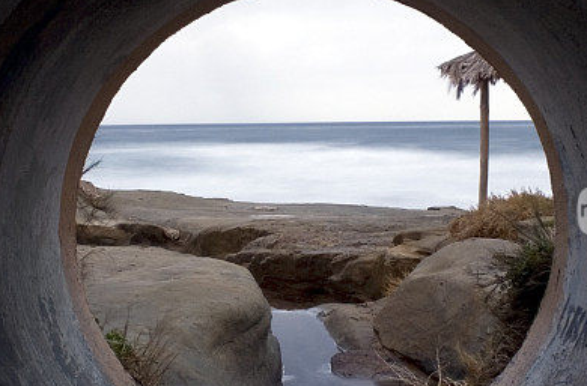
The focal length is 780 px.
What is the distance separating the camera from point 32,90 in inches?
140

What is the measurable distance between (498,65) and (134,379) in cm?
316

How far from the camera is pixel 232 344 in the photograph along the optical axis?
23.3ft

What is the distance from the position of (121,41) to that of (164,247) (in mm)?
10687

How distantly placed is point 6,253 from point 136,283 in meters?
4.32

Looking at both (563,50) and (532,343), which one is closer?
(563,50)

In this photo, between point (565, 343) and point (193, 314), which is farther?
point (193, 314)

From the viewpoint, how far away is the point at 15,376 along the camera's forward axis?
10.7ft

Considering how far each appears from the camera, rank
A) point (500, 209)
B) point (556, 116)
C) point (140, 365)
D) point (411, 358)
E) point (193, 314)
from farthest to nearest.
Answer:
1. point (500, 209)
2. point (411, 358)
3. point (193, 314)
4. point (140, 365)
5. point (556, 116)

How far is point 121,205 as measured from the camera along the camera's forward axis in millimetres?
18253

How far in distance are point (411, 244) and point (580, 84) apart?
9.20 m

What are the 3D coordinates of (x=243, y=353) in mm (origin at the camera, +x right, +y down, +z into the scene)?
(-467, 1496, 7184)

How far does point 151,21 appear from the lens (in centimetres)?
449

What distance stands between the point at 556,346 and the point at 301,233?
413 inches

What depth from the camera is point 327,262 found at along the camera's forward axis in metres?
13.1

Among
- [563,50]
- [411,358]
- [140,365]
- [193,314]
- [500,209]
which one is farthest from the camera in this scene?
[500,209]

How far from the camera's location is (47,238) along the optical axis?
4.49 m

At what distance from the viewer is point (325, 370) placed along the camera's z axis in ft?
29.4

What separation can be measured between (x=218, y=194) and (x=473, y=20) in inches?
1724

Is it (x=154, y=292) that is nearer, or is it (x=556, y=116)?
(x=556, y=116)

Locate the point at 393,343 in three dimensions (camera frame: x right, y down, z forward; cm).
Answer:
(117, 176, 901)

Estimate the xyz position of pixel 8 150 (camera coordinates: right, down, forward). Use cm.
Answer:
(-129, -19, 354)

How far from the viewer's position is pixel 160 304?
7.18 m
